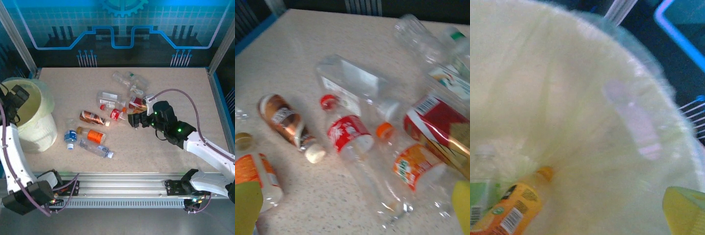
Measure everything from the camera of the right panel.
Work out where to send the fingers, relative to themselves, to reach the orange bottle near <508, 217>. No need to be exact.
You'd move 7 cm left, 16 cm down and 11 cm forward.
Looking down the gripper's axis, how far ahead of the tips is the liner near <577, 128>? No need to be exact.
Looks like 17 cm.
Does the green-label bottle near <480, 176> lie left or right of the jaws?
left
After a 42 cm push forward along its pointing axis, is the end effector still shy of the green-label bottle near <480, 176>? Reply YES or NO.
NO
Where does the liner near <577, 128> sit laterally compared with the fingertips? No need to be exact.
2 cm right, more or less.
